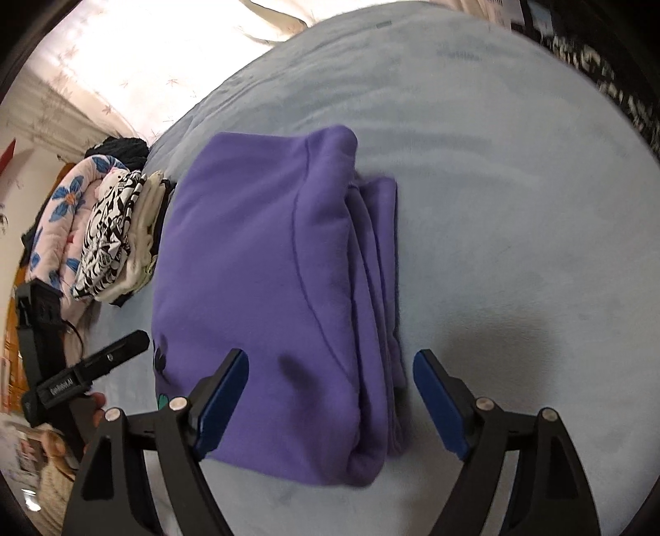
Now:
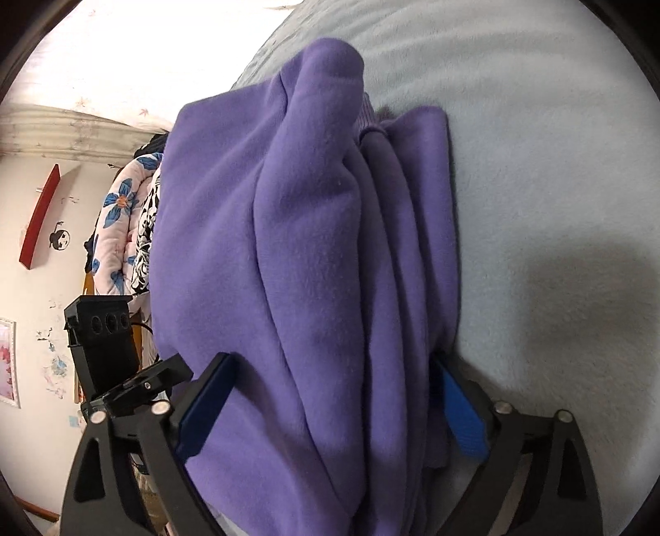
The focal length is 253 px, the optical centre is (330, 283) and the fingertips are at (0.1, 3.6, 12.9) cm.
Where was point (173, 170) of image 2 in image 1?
[207, 181]
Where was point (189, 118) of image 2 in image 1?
[224, 144]
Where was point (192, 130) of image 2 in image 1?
[229, 155]
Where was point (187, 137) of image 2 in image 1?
[223, 158]
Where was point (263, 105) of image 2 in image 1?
[287, 154]
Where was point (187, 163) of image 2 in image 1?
[221, 178]
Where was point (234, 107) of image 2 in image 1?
[264, 149]
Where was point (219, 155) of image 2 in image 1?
[251, 180]
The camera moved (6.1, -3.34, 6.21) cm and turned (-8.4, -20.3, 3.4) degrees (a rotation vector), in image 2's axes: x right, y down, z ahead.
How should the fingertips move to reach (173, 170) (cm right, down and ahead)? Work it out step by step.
In image 1: (207, 181)
Lens distortion: too large to triangulate
Estimated depth ≈ 14.1 cm
Right of the camera ≈ -11.3 cm
Down from the camera ≈ -8.1 cm
From the fingertips = (right, down, depth) − fingertips = (-11.3, -8.1, 14.1) − (0.1, 3.6, 12.9) = (-11.4, -11.7, 1.2) cm
Between the fingers? no
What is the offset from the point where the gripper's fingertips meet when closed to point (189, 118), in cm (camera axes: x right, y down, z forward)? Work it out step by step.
In image 1: (224, 144)
Lens distortion: too large to triangulate
Estimated depth ≈ 13.0 cm
Right of the camera ≈ -10.1 cm
Down from the camera ≈ -11.9 cm
From the fingertips = (right, down, depth) − fingertips = (-10.1, -11.9, 13.0) − (0.1, 3.6, 12.9) = (-10.2, -15.5, 0.1) cm
Between the fingers? no
